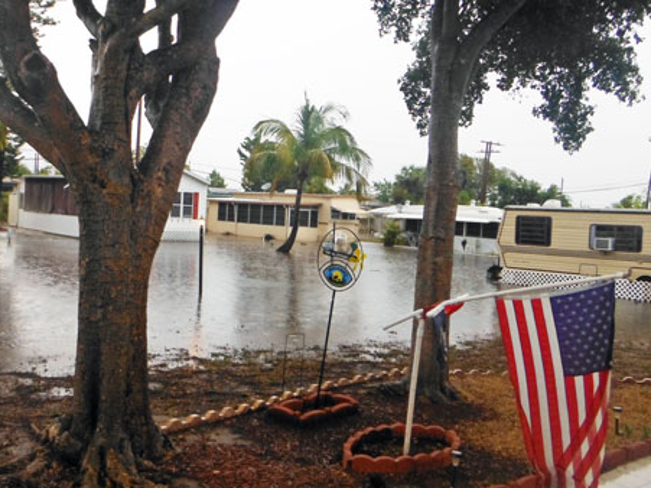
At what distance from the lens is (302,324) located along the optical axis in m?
11.5

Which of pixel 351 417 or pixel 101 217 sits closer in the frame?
pixel 101 217

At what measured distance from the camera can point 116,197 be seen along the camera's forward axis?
4.33 metres

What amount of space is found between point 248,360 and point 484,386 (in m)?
3.07

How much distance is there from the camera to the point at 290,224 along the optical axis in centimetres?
3866

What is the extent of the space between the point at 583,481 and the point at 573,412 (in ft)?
1.49

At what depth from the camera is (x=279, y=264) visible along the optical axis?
22804 mm

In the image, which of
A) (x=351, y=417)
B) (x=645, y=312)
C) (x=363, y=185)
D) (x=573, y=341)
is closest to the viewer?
(x=573, y=341)

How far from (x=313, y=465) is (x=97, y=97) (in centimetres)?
306

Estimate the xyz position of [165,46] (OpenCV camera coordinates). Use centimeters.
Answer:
(-133, -163, 524)

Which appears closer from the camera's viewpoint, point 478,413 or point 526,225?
point 478,413

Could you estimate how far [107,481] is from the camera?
13.3ft

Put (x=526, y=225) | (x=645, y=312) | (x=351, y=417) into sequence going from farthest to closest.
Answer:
1. (x=526, y=225)
2. (x=645, y=312)
3. (x=351, y=417)

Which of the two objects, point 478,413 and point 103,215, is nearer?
point 103,215

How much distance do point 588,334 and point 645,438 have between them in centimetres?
260

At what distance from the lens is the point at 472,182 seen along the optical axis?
6129 cm

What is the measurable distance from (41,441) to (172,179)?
2.15 metres

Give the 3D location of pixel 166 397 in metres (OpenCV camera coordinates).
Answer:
(-1.59, 1.54, 6.32)

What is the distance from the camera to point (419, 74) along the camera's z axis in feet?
30.5

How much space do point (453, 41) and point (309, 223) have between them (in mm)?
32349

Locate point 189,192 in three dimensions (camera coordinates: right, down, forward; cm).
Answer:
(-679, -257, 3165)

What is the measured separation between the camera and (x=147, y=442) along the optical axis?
455 cm

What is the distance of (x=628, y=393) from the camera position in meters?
7.53
